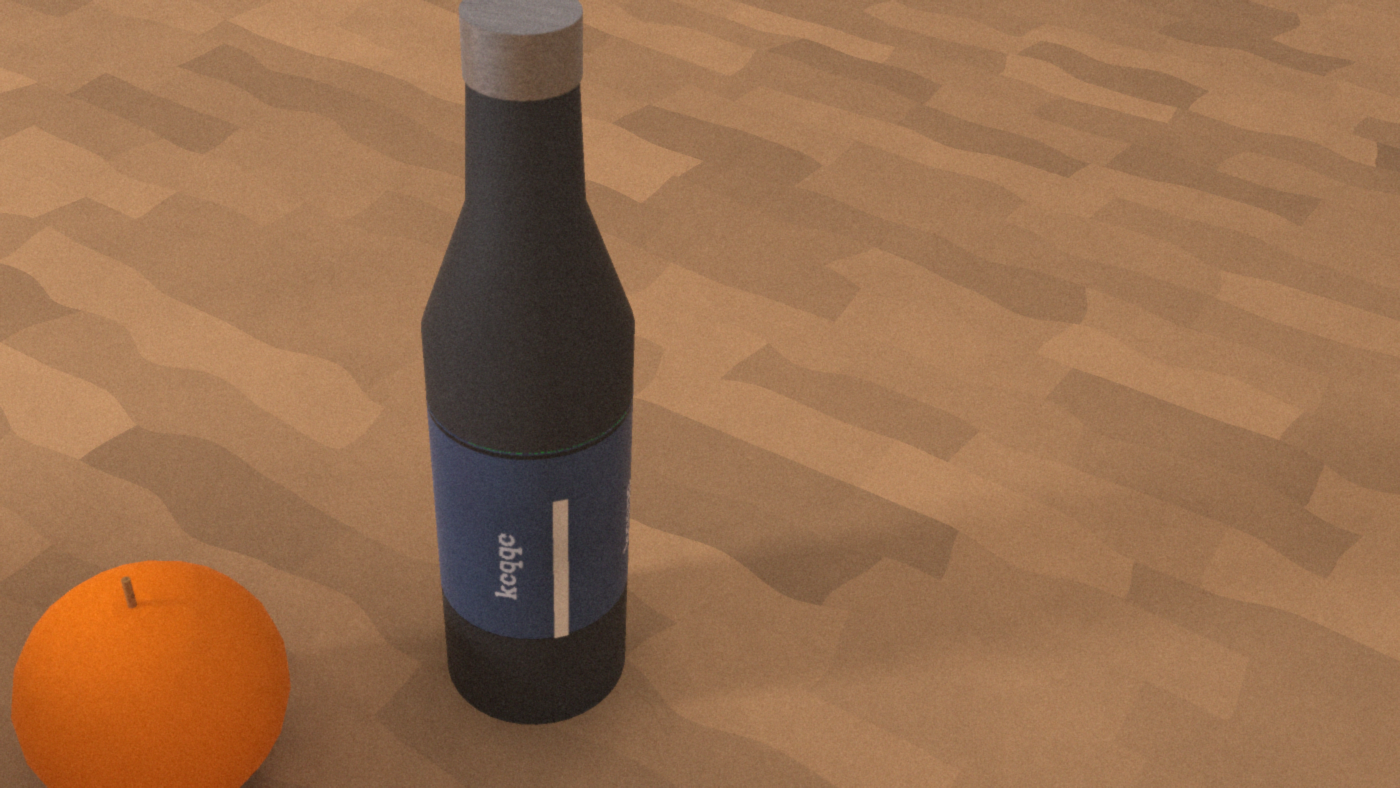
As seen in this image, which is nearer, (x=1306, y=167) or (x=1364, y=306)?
(x=1364, y=306)

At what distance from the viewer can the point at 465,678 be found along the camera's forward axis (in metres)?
0.471

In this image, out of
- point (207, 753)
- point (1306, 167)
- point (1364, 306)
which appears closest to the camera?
point (207, 753)

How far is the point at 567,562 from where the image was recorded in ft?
1.415

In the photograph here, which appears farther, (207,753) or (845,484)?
(845,484)

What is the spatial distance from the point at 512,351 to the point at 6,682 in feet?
0.735

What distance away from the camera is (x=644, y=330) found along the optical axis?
0.649 m

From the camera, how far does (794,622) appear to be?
51.4 centimetres

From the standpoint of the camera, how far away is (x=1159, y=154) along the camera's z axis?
806mm

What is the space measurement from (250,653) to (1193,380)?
1.375 feet

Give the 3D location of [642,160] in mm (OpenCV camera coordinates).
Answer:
(-30, -123, 771)

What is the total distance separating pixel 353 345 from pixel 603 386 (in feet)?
0.855

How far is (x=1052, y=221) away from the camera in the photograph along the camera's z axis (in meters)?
0.743

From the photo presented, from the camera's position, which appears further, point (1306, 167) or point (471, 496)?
point (1306, 167)

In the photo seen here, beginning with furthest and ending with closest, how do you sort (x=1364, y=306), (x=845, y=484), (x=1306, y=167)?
1. (x=1306, y=167)
2. (x=1364, y=306)
3. (x=845, y=484)

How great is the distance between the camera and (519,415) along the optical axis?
0.394 m

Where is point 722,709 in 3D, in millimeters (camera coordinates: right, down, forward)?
(7, 104, 482)

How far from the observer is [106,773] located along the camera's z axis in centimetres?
39.6

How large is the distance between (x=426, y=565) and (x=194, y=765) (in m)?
0.136

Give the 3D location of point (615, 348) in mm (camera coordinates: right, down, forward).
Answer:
(-23, -12, 399)

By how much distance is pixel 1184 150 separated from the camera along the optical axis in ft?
2.663

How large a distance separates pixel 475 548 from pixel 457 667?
63mm

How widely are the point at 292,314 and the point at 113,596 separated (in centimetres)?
25.1
